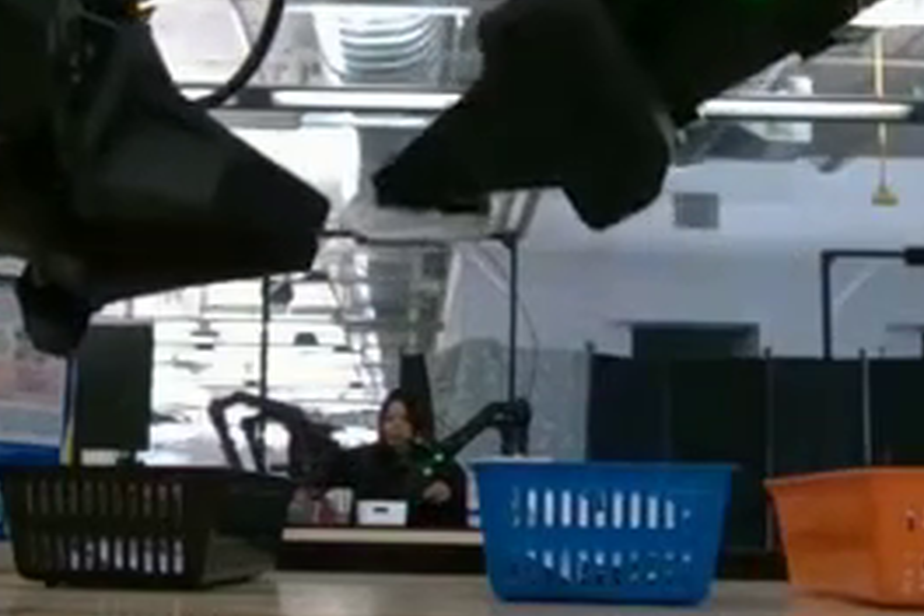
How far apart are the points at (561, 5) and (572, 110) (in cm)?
2.4
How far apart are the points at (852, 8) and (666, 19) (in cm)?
5.2
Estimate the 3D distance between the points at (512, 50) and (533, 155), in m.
0.09
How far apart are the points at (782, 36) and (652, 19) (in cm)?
3.7
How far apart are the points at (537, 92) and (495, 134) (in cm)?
8.7
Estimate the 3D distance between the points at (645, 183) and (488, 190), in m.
0.10
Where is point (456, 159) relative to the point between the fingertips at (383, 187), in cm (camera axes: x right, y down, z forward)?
2.4, -0.5, -2.3
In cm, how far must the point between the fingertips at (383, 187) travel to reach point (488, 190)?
4.1
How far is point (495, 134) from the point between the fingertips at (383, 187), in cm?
4.8
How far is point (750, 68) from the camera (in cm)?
33.2
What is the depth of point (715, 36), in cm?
32.1
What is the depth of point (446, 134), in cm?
36.3
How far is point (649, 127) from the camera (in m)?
0.27
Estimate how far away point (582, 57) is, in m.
0.27
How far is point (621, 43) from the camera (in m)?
0.28
